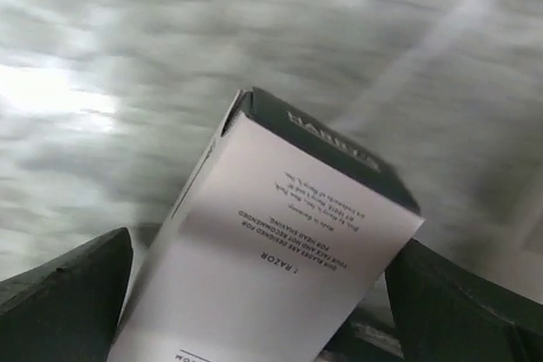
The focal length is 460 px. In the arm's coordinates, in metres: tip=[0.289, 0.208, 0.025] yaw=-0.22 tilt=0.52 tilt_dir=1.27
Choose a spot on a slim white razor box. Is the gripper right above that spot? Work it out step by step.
Slim white razor box: at (262, 340)
Going straight down, the gripper lands at: (254, 242)
Error right in the image ≈ 0.002 m
Error up in the image ≈ -0.019 m
Image right, in the arm's axes = (cos(yaw), sin(yaw)) = (cos(-0.22), sin(-0.22)) = (0.976, -0.218)
Image up, in the arm's axes = (-sin(yaw), cos(yaw)) = (0.218, 0.976)
Move = error right × image right + error up × image up = 0.002 × (0.976, -0.218) + (-0.019) × (0.218, 0.976) = (-0.002, -0.019) m
Target = tip + move = (0.289, 0.208) + (-0.002, -0.019) = (0.287, 0.189) m
Distance to move = √((-0.002)² + (-0.019)²) = 0.019 m
Lined up (within 0.02 m)? 0.019 < 0.02, so yes
